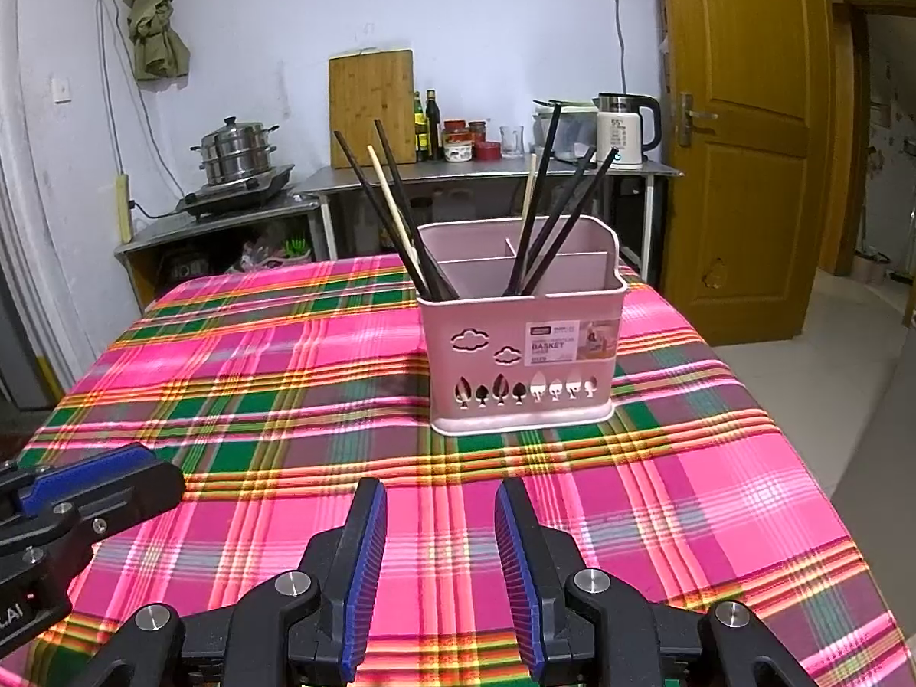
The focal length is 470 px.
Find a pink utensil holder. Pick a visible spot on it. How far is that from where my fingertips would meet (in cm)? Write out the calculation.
Where the fingertips would meet: pixel (441, 506), depth ≈ 12.9 cm
Pink utensil holder: pixel (514, 364), depth ≈ 33.5 cm
Forward = object depth − fingertip depth = 33.5 − 12.9 = 20.6 cm
Right of the fingertips ≈ 5.4 cm
Down from the fingertips ≈ -4.5 cm
Straight-line distance = √(forward² + right² + down²) = √(20.6² + 5.4² + (-4.5)²) = 21.8 cm
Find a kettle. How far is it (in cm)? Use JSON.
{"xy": [620, 112], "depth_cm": 117.6}
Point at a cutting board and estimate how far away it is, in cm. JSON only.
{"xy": [373, 84], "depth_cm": 145.7}
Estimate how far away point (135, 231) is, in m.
1.37
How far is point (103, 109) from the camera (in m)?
1.09
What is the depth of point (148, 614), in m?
0.06
